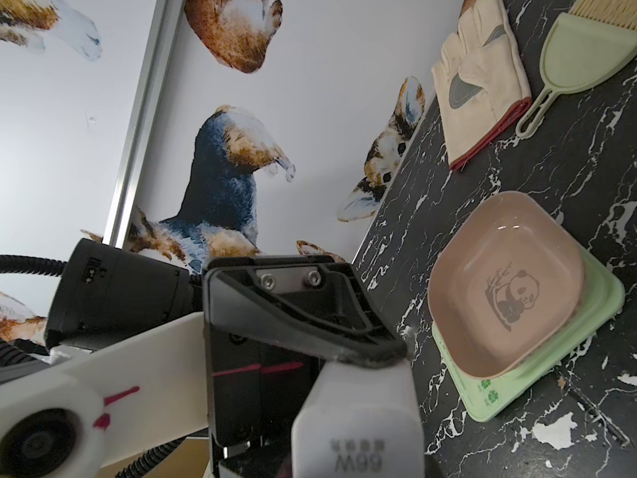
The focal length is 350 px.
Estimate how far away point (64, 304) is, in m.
0.163
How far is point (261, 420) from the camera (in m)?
0.143
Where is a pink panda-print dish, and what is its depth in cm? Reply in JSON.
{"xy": [476, 260], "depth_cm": 36.6}
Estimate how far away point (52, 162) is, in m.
0.545
